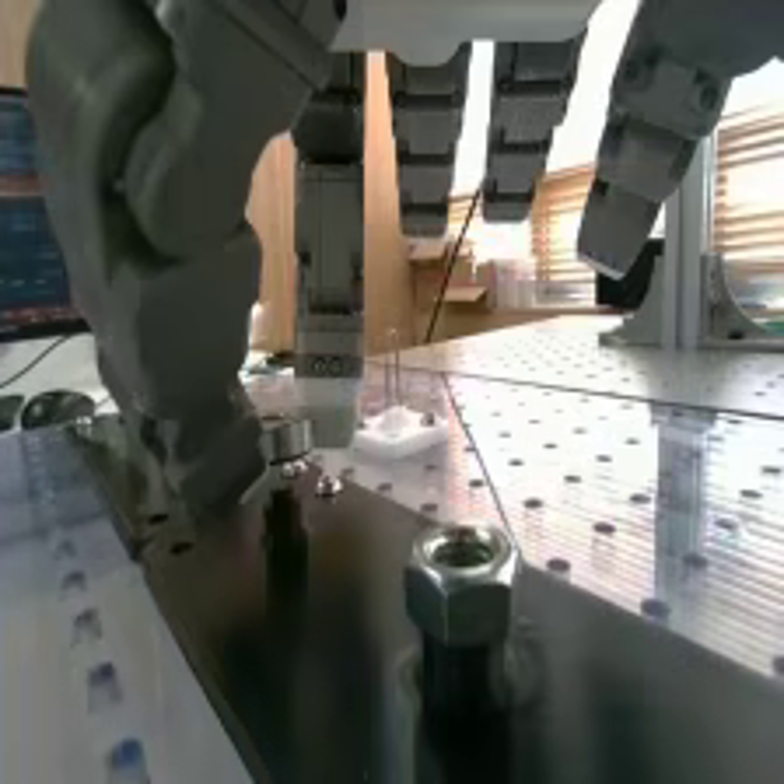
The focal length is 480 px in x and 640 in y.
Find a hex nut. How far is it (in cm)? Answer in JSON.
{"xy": [460, 579], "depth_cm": 7.6}
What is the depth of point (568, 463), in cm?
19.1
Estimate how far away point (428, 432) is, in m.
0.222
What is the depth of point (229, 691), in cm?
8.7
